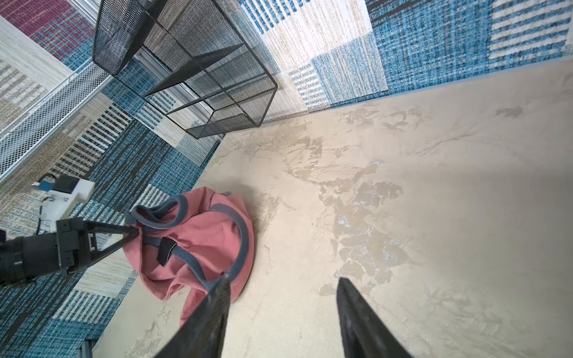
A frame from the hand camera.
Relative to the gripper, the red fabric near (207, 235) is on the left.
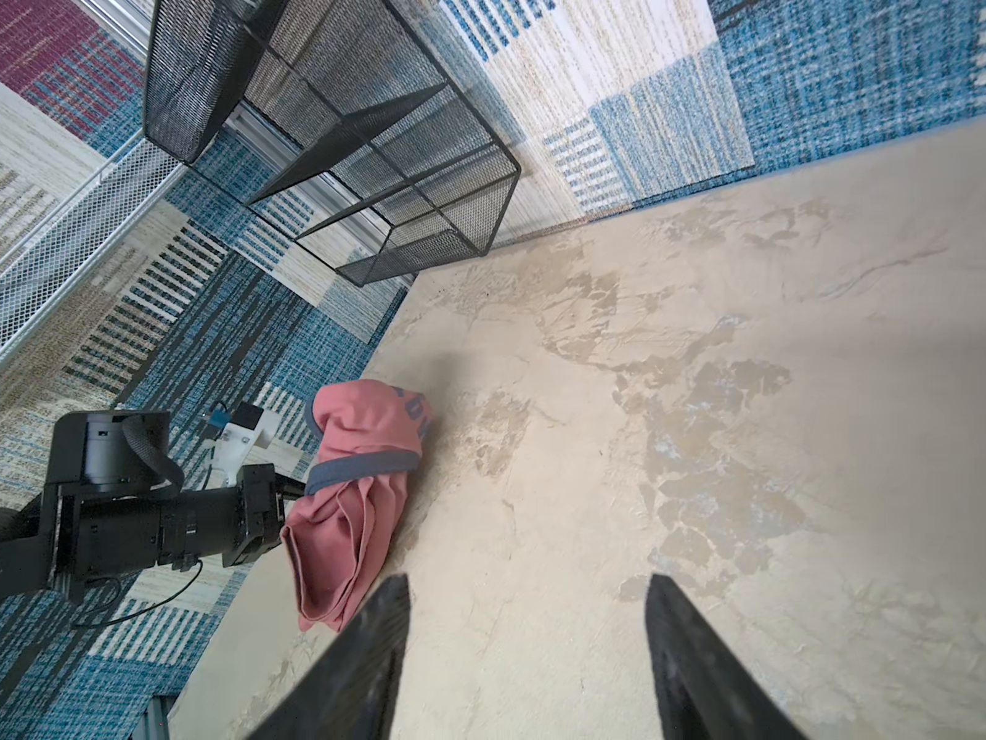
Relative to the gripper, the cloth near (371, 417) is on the left.
